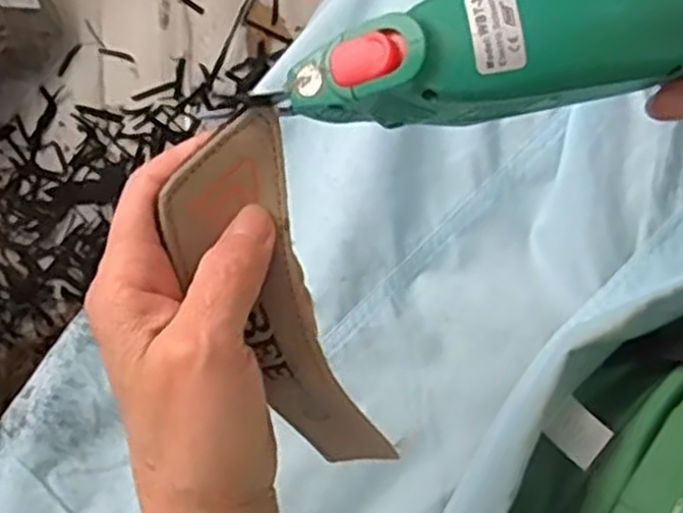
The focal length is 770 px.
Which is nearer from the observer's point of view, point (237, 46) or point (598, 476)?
point (598, 476)

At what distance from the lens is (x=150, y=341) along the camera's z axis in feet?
0.774

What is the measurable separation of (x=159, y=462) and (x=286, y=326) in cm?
6.3

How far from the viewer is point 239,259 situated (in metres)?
0.247

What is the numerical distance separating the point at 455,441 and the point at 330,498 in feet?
0.247

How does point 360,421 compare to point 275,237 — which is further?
point 360,421

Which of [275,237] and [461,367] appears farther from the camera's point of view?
[461,367]

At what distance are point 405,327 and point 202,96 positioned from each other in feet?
2.123

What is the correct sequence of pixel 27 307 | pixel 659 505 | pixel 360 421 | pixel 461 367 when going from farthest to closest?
pixel 27 307 > pixel 461 367 > pixel 659 505 > pixel 360 421

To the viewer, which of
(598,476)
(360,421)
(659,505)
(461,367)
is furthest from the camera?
(461,367)

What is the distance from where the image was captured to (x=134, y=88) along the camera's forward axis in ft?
3.292

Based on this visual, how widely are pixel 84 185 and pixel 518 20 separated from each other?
2.725ft

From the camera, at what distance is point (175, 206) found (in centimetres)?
25.7

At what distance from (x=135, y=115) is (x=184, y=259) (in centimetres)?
78.0

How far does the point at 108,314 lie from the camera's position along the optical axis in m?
0.242

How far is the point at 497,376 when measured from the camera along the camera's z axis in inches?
16.77

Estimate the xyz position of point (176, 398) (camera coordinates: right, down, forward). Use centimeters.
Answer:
(-4.8, 4.1, 22.8)

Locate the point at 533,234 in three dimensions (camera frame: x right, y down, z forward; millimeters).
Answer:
(114, -13, 454)

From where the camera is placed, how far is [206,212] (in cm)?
26.3

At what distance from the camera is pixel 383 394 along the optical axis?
0.422 meters

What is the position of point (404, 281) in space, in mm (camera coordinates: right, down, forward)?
(36, 14, 443)

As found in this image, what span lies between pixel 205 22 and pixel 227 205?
815 millimetres

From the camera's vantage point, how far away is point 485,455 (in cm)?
37.9
